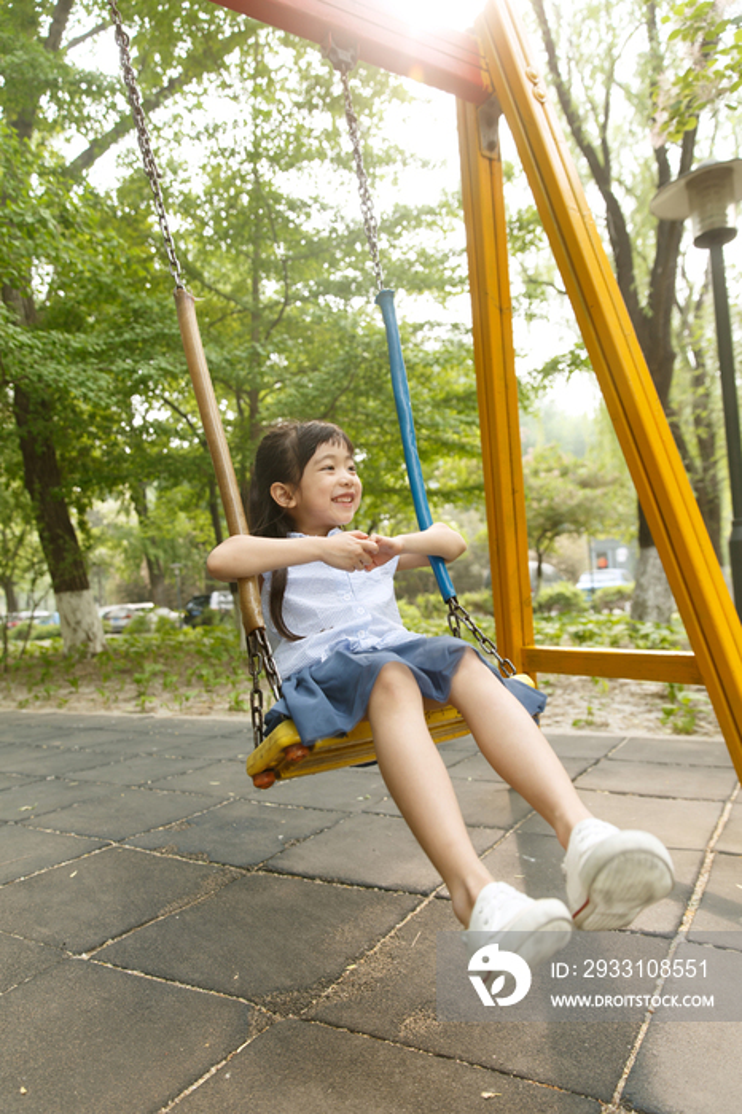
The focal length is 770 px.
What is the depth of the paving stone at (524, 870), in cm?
228.3
